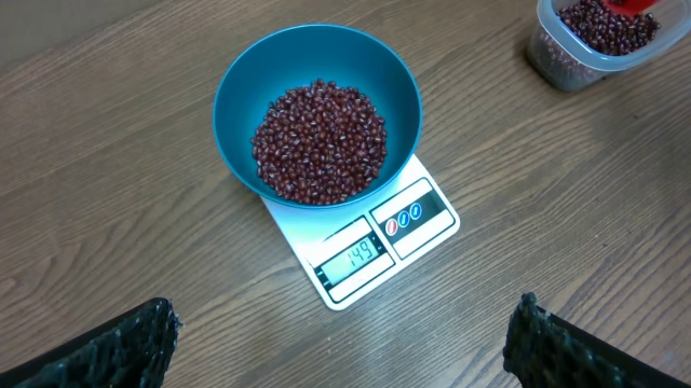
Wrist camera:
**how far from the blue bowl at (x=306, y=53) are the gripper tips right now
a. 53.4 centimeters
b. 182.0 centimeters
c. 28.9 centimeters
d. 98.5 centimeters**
c. 28.9 centimeters

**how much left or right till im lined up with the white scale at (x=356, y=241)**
0.9 centimeters right

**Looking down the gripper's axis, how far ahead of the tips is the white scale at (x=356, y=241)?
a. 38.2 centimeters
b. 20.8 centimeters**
b. 20.8 centimeters

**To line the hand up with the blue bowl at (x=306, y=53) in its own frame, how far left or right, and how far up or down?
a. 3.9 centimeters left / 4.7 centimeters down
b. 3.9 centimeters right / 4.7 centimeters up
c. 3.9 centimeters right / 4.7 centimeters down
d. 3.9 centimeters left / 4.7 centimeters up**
d. 3.9 centimeters left / 4.7 centimeters up

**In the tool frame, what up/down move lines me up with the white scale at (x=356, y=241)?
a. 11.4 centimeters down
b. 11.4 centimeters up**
a. 11.4 centimeters down

